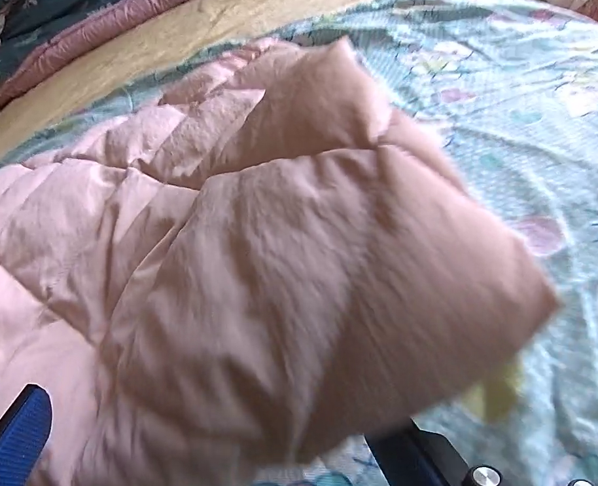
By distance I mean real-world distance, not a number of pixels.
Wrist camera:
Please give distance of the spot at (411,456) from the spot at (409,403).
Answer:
The distance is about 0.6 inches.
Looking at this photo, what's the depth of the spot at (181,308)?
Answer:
Looks like 3.9 inches.
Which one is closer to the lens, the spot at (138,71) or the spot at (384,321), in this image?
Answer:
Pretty sure it's the spot at (384,321).
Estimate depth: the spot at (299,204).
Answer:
It's about 3.9 inches away.
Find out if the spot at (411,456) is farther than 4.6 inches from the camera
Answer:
Nope.
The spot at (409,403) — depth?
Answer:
That's 3.2 inches.
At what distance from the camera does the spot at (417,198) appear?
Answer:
3.6 inches, roughly.
